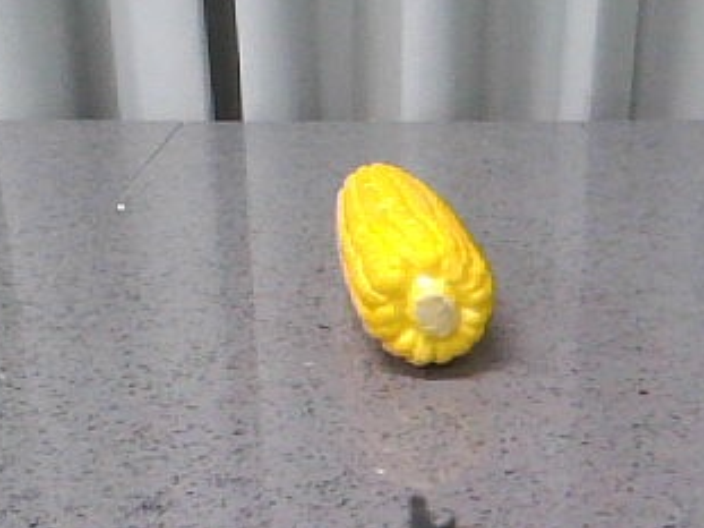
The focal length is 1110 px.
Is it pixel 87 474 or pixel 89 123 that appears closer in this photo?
pixel 87 474

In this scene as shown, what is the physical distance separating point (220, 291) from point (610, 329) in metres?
0.16

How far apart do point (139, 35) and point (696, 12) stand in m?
0.38

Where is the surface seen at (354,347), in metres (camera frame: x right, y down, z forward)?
(0.001, 0.031, 0.415)

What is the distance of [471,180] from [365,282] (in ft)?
0.85

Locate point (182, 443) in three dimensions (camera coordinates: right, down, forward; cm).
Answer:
(-5.3, 5.6, 34.8)

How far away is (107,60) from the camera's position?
2.634ft

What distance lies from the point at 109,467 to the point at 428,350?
11.4cm

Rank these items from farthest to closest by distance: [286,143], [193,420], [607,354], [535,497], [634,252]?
[286,143], [634,252], [607,354], [193,420], [535,497]

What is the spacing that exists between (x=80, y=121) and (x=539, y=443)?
0.52 m

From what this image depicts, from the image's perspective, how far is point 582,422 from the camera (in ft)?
1.17

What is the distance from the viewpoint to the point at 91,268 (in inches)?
19.75

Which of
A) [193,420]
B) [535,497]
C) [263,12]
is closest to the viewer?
[535,497]

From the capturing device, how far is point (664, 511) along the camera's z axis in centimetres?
30.6

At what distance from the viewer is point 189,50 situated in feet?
2.56

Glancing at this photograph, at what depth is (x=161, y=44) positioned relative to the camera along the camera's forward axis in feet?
2.55

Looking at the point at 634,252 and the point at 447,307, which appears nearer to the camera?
the point at 447,307

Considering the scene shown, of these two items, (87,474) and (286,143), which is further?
(286,143)

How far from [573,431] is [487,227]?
213mm

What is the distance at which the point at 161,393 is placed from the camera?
38.3cm

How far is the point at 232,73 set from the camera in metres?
0.80

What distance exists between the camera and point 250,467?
33.4cm

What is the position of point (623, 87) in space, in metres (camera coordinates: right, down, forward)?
(0.187, -0.121, 0.767)
